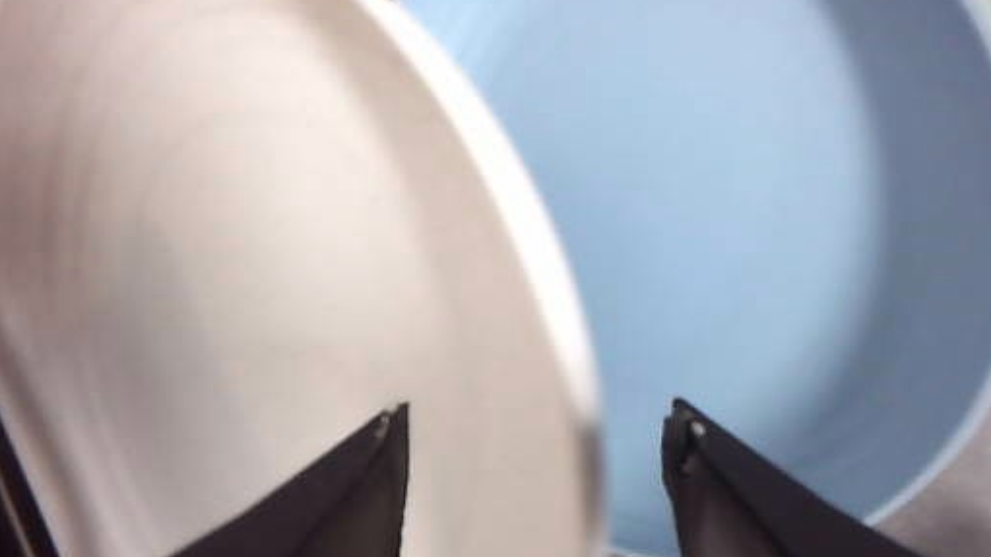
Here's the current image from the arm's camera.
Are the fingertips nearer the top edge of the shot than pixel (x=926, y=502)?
Yes.

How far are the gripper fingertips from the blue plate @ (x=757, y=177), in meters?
~0.138 meters.

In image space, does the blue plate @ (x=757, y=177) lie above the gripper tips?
Yes.

